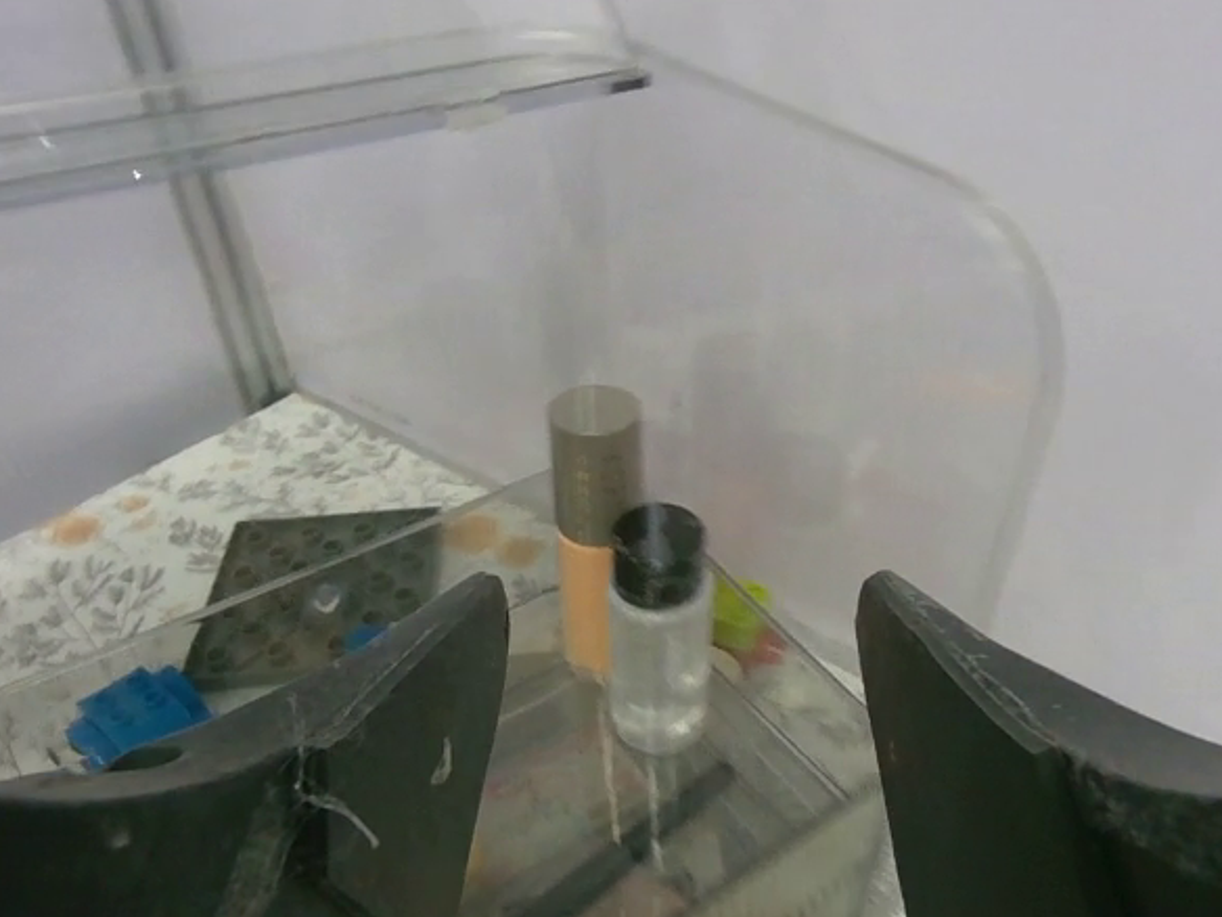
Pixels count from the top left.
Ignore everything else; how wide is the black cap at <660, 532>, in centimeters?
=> 3
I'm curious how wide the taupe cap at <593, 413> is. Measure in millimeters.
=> 29
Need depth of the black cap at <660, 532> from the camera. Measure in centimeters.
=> 29
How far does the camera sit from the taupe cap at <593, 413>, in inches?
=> 12
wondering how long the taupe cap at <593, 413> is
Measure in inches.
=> 2
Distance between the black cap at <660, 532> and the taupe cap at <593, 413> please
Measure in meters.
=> 0.04
